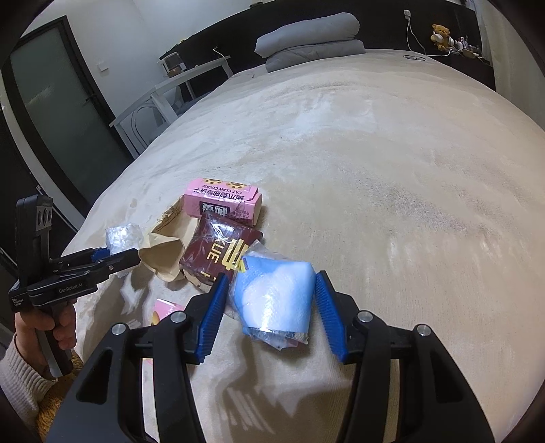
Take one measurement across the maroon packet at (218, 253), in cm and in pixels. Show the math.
Actual size ≈ 5.3 cm
Edge pixels: (204, 283), (234, 221)
Size in pixels = √((234 − 204)² + (283 − 221)²) = 69 px
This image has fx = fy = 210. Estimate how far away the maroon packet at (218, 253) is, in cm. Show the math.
Depth = focal length × actual size ÷ size in pixels = 210 × 5.3 ÷ 69 = 16.1 cm
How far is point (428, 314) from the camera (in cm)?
10.6
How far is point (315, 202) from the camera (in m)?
0.192
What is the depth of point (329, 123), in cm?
28.0
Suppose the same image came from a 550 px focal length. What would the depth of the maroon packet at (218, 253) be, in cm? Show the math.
Depth = focal length × actual size ÷ size in pixels = 550 × 5.3 ÷ 69 = 42.2 cm
